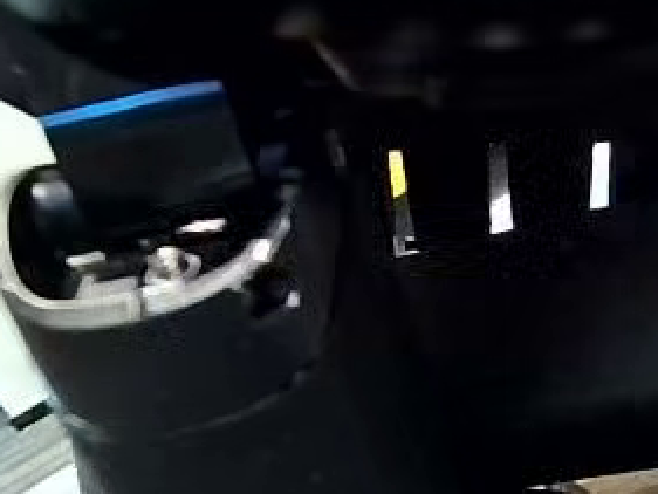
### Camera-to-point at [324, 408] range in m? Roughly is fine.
0.06 m

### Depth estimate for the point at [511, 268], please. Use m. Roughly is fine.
0.09 m

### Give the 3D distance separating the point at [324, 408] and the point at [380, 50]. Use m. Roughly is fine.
0.03 m

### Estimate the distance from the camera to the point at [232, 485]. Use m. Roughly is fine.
0.06 m

